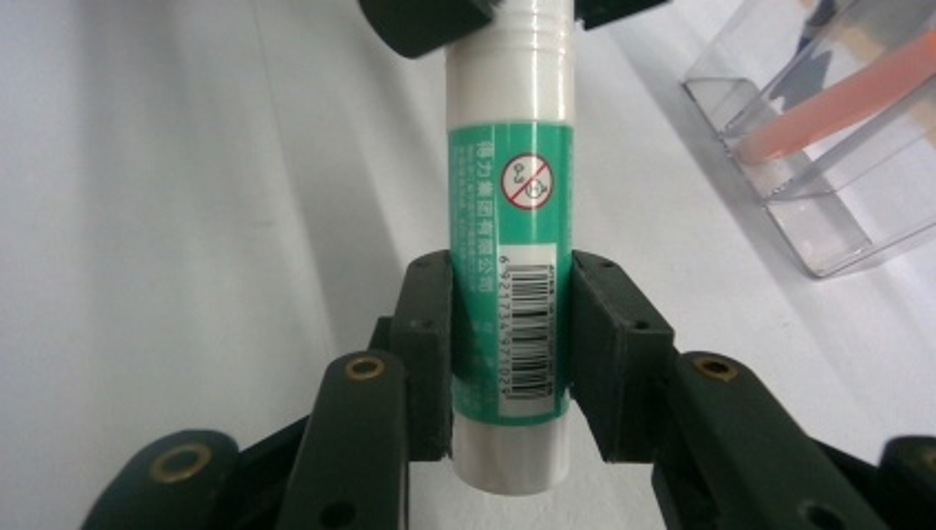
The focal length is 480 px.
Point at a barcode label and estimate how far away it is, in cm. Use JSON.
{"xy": [528, 259], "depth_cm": 8.3}
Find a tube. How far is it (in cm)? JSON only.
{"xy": [511, 60], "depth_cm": 7.9}
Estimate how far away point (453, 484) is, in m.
0.13
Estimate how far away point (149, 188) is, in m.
0.15
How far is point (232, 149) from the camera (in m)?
0.16
